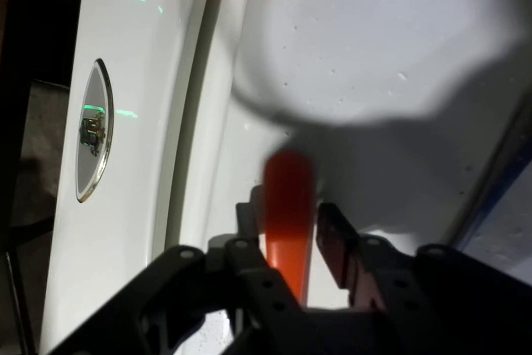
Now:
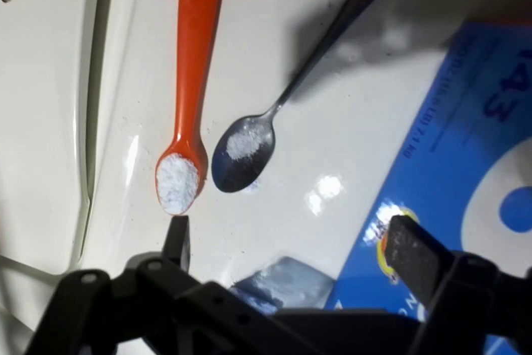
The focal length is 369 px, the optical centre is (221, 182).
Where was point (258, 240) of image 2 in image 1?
out of view
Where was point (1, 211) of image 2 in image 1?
out of view
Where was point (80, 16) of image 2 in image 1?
[155, 209]
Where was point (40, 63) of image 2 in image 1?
[112, 260]
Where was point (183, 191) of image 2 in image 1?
out of view
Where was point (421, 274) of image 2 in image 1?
on the gripper
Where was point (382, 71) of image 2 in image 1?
out of view
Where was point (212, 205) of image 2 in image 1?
out of view
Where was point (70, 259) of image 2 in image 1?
out of view
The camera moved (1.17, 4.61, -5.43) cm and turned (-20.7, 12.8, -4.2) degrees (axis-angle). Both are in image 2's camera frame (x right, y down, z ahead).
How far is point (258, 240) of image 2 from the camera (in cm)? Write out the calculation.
In image 1: out of view, so can't triangulate
Estimated depth ~ 30.8 cm
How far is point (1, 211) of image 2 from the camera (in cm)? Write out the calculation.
In image 1: out of view, so can't triangulate
Estimated depth ~ 33.1 cm
